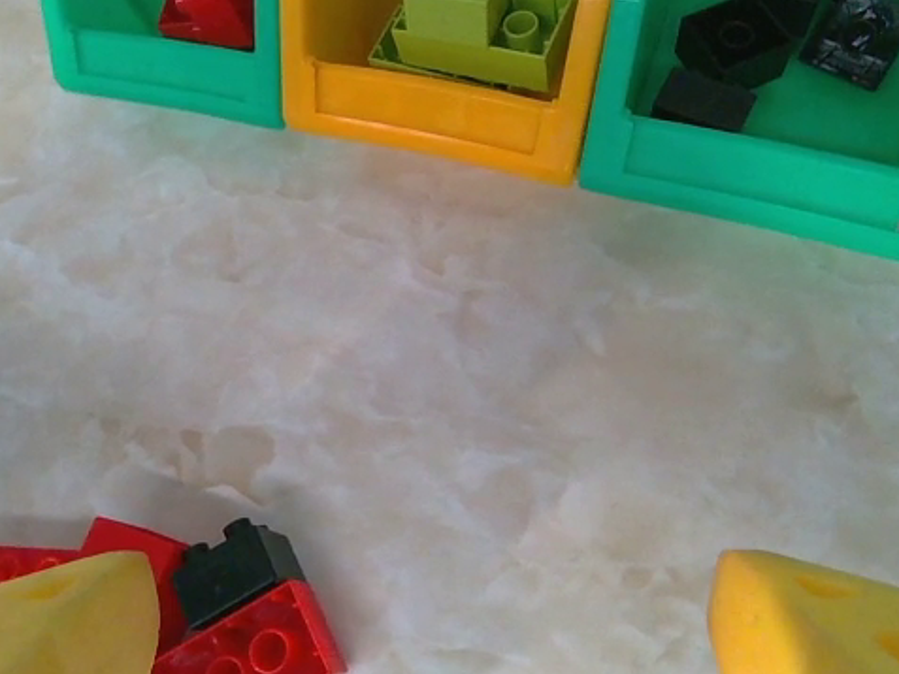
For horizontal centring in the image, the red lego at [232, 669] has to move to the right.
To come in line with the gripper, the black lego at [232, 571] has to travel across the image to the right.
